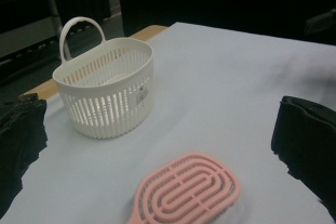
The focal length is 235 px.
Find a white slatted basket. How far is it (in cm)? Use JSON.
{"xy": [105, 91], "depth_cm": 29.9}
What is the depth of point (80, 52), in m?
2.127
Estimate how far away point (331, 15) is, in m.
0.356
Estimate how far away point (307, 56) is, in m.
0.496
